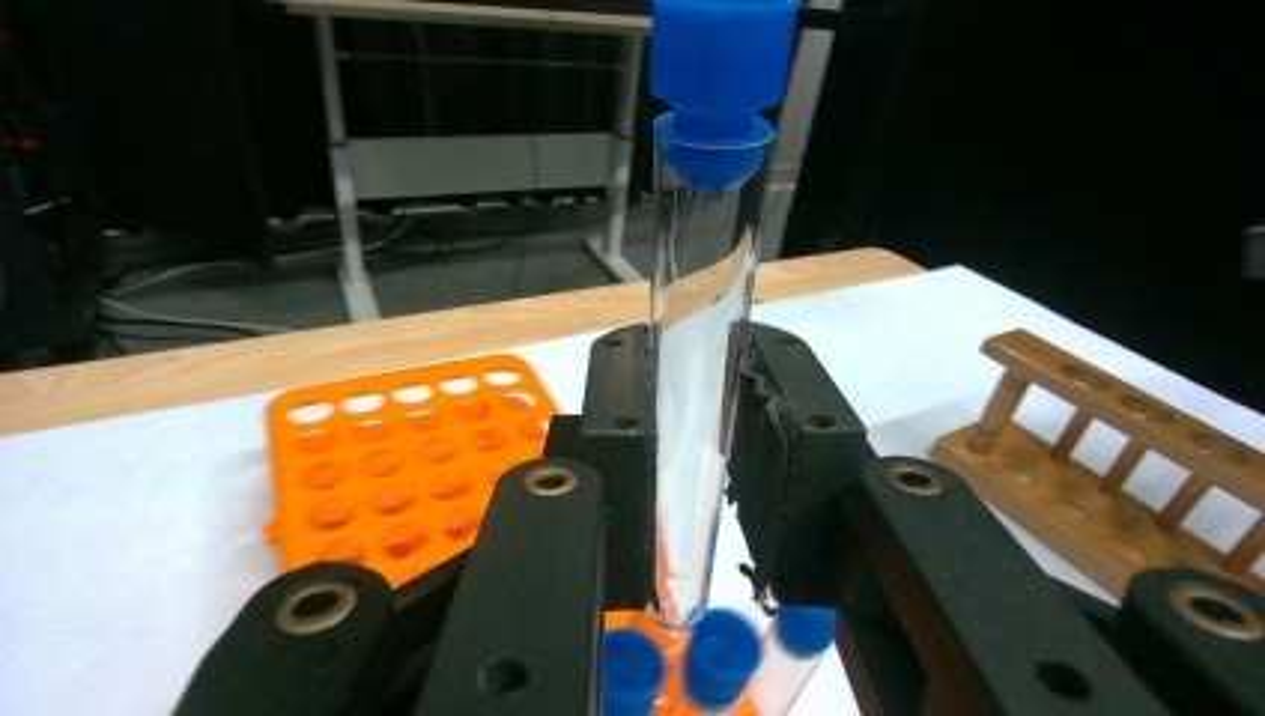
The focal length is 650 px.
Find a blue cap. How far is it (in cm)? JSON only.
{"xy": [723, 654], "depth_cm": 13.8}
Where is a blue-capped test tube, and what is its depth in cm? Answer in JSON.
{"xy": [717, 40], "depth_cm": 5.7}
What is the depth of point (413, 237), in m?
2.034
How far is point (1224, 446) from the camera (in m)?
0.290
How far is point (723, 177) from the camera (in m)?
0.064
